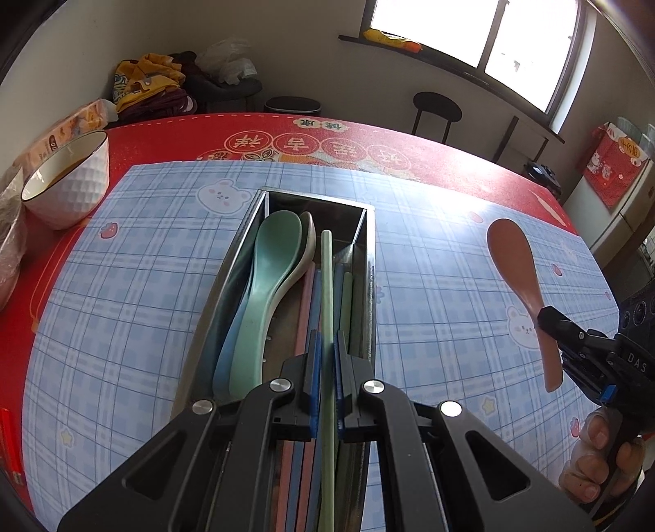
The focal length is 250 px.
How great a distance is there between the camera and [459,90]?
867 millimetres

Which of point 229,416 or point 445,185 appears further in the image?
point 445,185

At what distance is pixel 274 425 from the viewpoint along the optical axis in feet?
0.215

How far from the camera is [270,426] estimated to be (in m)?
0.061

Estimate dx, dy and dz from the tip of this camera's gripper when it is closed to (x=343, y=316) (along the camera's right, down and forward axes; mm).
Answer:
(13, -4, 43)

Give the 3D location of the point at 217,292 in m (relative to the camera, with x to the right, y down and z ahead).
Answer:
(-0.061, 0.011, 0.134)

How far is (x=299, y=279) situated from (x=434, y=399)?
0.136m

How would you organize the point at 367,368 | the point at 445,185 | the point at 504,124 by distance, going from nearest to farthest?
1. the point at 367,368
2. the point at 445,185
3. the point at 504,124

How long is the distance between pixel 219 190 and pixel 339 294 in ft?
0.581

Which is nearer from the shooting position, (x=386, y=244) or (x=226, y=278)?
(x=226, y=278)

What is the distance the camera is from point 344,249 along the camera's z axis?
0.706 ft

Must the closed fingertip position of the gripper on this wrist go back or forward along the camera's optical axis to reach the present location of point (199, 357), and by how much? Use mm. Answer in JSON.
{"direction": "back", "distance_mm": 20}

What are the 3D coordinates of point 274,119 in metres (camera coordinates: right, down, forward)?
(-0.093, -0.279, 0.394)

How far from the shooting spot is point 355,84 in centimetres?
89.2

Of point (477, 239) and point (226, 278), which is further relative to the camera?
point (477, 239)

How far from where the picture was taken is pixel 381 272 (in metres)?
0.214

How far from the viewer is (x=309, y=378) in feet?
0.277

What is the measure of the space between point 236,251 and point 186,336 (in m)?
0.070

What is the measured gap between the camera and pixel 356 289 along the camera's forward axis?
6.81 inches

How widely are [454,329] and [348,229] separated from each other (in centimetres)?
12.5

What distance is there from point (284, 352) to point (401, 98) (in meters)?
1.227

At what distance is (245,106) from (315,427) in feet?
3.756

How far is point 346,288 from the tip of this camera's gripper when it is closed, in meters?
0.064

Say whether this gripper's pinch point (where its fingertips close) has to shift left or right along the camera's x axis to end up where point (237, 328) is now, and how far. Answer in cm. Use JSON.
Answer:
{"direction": "left", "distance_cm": 5.2}

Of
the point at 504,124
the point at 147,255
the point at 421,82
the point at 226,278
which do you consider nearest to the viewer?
the point at 226,278

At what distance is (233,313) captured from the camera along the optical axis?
0.505 ft

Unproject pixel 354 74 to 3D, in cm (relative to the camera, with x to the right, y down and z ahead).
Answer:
(12.8, -87.3, 85.5)
